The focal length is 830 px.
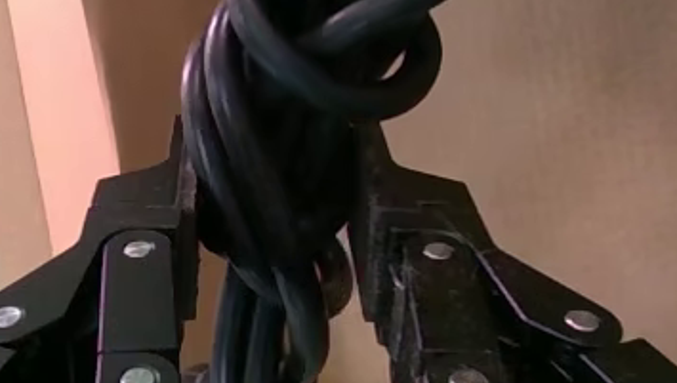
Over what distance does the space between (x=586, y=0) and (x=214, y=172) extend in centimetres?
11.6

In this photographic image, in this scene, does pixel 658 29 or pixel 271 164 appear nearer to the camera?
pixel 271 164

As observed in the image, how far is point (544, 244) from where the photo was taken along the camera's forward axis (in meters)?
0.24

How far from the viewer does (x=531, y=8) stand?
22.1 cm

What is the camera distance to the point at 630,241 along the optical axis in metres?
0.22

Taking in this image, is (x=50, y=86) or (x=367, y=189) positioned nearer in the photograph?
(x=367, y=189)

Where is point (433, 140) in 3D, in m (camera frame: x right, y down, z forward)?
(0.027, -0.016, 0.251)

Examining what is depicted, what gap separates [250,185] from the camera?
0.14 metres

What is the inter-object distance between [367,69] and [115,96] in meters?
0.14

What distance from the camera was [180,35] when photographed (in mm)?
271

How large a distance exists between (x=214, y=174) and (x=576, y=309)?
60 mm

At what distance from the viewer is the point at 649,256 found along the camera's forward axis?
21.8 centimetres

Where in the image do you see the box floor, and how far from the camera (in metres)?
[641, 54], 0.206 metres

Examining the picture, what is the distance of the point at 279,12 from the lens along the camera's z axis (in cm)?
13.4

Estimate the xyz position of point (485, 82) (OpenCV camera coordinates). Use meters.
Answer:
(0.040, -0.030, 0.236)

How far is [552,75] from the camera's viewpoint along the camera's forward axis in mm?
222

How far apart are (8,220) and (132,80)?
0.22m
